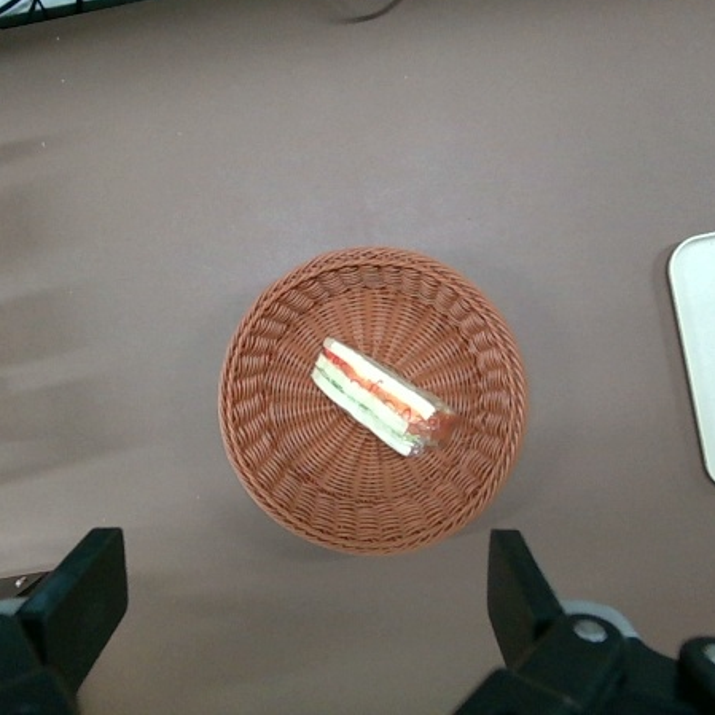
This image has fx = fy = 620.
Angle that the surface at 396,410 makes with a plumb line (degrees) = 51
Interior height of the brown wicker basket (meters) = 0.046
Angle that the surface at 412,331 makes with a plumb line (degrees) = 89
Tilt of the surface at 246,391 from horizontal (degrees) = 53
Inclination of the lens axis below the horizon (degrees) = 87
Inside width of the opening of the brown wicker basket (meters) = 0.277
